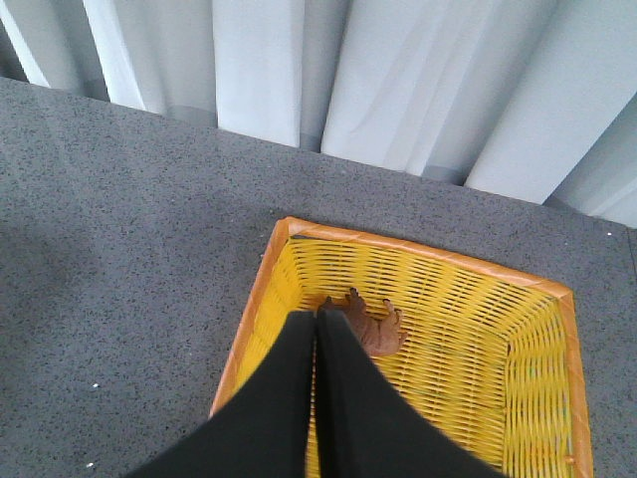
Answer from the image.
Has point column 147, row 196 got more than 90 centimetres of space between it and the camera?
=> No.
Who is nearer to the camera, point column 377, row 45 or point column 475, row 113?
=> point column 377, row 45
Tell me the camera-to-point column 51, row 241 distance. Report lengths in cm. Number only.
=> 49.0
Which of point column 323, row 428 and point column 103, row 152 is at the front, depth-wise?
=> point column 323, row 428
